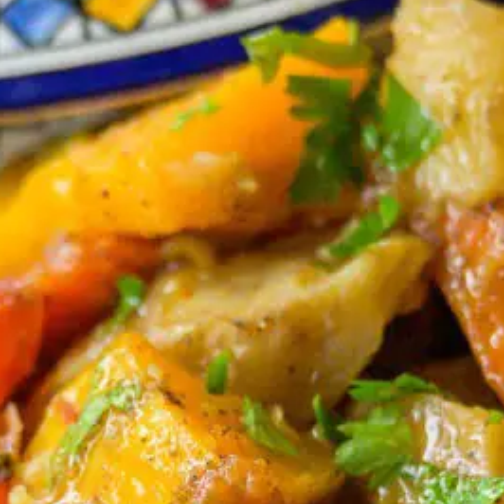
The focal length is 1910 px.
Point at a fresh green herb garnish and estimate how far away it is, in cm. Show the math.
Pixel: (304, 48)
Opposite edges: (245, 48), (370, 52)
Apparent size = √((370 - 245)² + (52 - 48)²) = 125 px
True size ≈ 2.2 cm
Distance from the camera = focal length × true size / apparent size = 1910 × 2.2 / 125 = 33.6 cm
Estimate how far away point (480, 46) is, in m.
0.33
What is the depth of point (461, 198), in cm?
32.7
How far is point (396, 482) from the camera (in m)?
0.30
